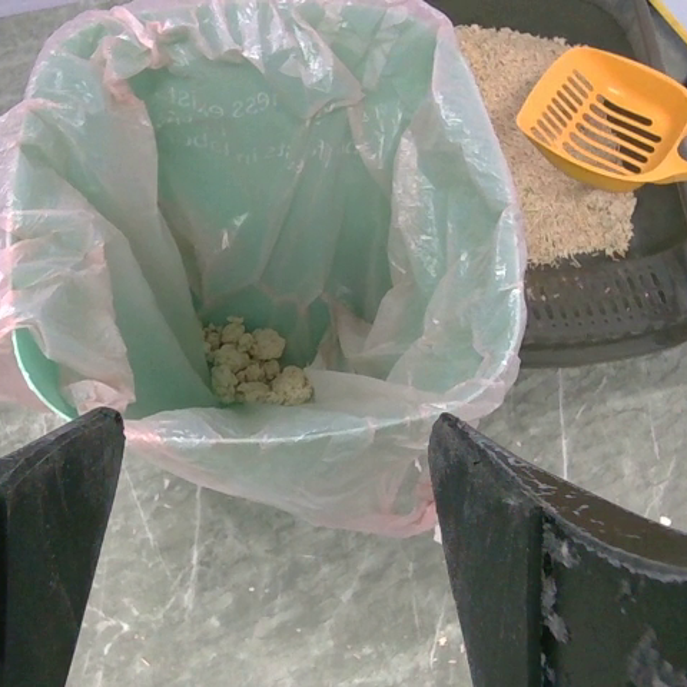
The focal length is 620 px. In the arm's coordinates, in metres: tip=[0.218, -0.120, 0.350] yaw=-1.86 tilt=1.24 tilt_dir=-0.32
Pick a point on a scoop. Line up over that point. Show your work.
Scoop: at (608, 115)
Going straight down, the gripper lands at: (265, 476)
Offset right in the image: about 0.248 m
Offset up in the image: about 0.284 m
Image right, in the arm's axes = (cos(yaw), sin(yaw)) = (cos(-1.86), sin(-1.86)) = (-0.285, -0.958)
Image up, in the arm's axes = (-sin(yaw), cos(yaw)) = (0.958, -0.285)
Move = offset right * image right + offset up * image up = 0.248 * (-0.285, -0.958) + 0.284 * (0.958, -0.285) = (0.201, -0.319) m
New position = tip + move = (0.218, -0.120) + (0.201, -0.319) = (0.419, -0.439) m
Distance to move = sqrt(0.201^2 + (-0.319)^2) = 0.377 m
Lined up already (within 0.02 m)? 0.377 >= 0.02, so no
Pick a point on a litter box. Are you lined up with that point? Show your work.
Litter box: at (613, 308)
Going straight down, the gripper lands at: (265, 476)
Offset right in the image: about 0.255 m
Offset up in the image: about 0.149 m
Image right, in the arm's axes = (cos(yaw), sin(yaw)) = (cos(-1.86), sin(-1.86)) = (-0.285, -0.958)
Image up, in the arm's axes = (-sin(yaw), cos(yaw)) = (0.958, -0.285)
Move = offset right * image right + offset up * image up = 0.255 * (-0.285, -0.958) + 0.149 * (0.958, -0.285) = (0.070, -0.287) m
New position = tip + move = (0.218, -0.120) + (0.070, -0.287) = (0.288, -0.407) m
Distance to move = sqrt(0.070^2 + (-0.287)^2) = 0.295 m
Lined up (within 0.02 m)? 0.295 >= 0.02, so no
